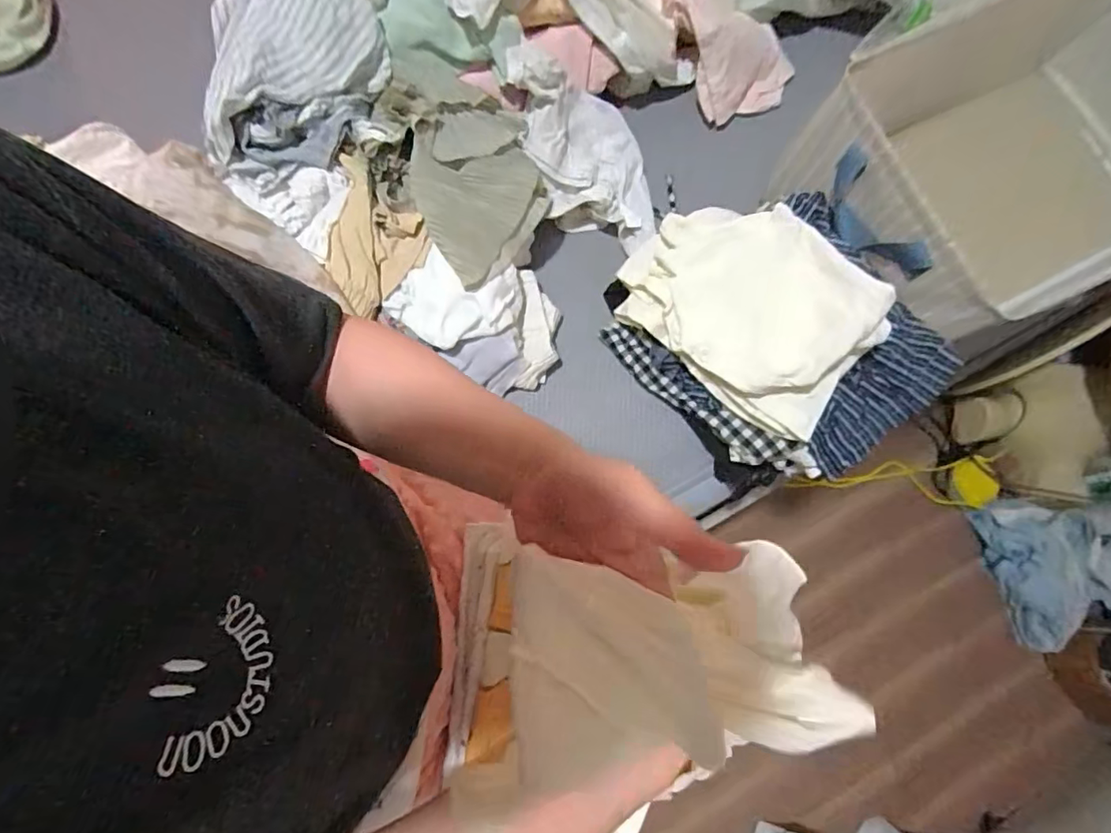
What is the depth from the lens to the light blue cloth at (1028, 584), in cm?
109.2
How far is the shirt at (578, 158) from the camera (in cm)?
62.3
